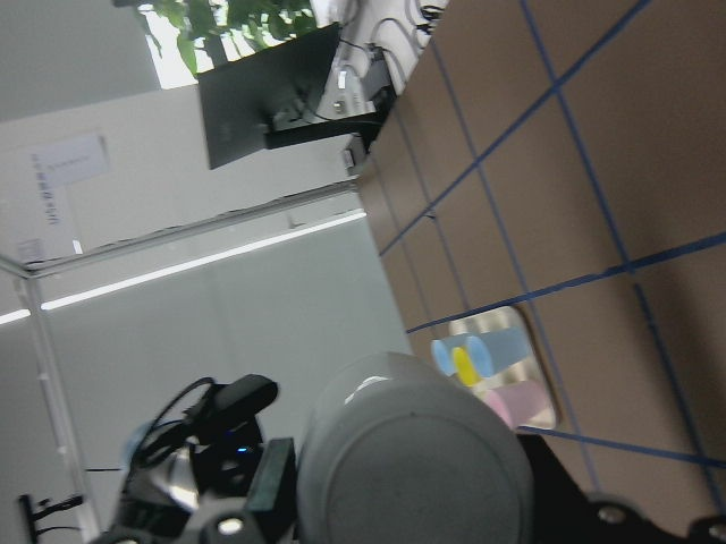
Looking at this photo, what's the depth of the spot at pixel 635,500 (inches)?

~29.6 inches

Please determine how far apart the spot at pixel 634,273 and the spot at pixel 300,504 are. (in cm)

~59.5 centimetres

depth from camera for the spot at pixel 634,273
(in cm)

~62.3 centimetres

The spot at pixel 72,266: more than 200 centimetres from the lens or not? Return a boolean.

False

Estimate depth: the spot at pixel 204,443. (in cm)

~46.3 centimetres

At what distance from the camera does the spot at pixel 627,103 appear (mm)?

~556 millimetres

